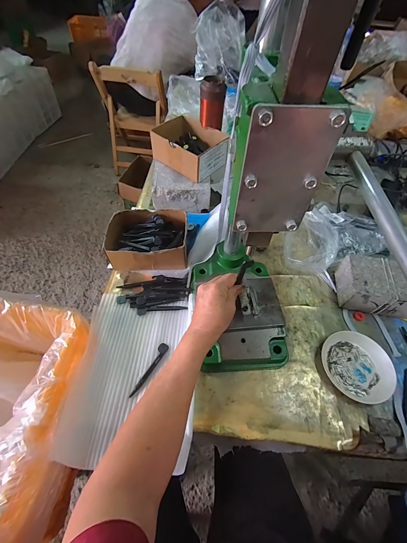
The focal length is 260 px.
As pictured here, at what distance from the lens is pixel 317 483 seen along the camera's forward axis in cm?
77.7

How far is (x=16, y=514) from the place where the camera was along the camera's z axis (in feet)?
1.03

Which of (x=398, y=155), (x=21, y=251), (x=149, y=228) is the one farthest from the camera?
(x=21, y=251)

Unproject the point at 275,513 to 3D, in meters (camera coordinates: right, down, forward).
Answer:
(0.106, 0.354, 0.376)

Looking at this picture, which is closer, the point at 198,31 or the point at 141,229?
the point at 141,229

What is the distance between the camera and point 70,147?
1.79 metres

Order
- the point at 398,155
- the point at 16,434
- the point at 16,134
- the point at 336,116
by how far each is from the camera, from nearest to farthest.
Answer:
the point at 336,116 < the point at 16,434 < the point at 398,155 < the point at 16,134

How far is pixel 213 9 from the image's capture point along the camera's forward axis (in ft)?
3.14

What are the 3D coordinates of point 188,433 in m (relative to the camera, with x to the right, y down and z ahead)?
(-0.021, 0.229, 0.364)

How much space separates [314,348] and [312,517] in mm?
624

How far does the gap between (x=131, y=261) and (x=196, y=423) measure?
0.32 m

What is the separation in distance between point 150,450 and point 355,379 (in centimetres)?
36.2

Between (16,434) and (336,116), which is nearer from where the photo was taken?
(336,116)

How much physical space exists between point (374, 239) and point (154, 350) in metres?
0.54

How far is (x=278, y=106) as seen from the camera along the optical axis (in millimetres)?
191

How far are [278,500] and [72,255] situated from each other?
120.6 cm

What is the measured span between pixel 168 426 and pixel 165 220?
1.385ft

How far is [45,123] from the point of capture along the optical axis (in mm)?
1852

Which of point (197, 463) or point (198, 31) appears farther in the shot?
point (198, 31)

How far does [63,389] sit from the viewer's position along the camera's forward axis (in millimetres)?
404

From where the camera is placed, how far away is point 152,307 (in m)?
0.50

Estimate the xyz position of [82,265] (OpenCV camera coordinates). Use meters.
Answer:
(-0.572, -0.028, 1.210)

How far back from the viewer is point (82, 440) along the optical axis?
1.204 feet
